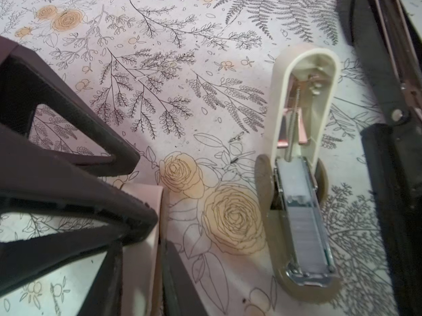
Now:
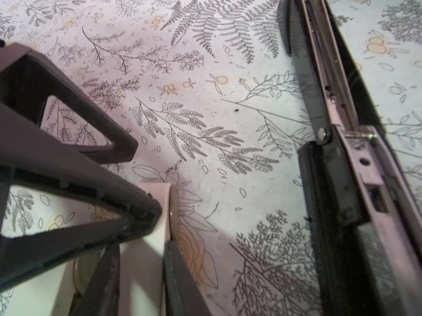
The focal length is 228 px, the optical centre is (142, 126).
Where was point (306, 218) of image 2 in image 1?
[371, 192]
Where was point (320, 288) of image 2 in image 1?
[386, 252]
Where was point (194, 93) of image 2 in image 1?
[253, 71]
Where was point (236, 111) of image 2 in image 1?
hidden
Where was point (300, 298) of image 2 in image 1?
[367, 259]
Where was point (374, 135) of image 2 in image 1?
out of view
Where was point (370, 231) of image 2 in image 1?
out of view
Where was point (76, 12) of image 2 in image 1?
out of view
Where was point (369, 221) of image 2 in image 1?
out of view
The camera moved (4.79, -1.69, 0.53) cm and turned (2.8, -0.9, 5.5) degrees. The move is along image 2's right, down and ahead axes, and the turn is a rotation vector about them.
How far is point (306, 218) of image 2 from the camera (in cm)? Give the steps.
In image 1: (371, 192)
Lens distortion: small, but non-square pixels can throw off triangulation
Depth by eye ≈ 11.9 cm
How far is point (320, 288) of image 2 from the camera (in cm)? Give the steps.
In image 1: (386, 252)
Lens distortion: small, but non-square pixels can throw off triangulation
Depth by eye ≈ 10.3 cm
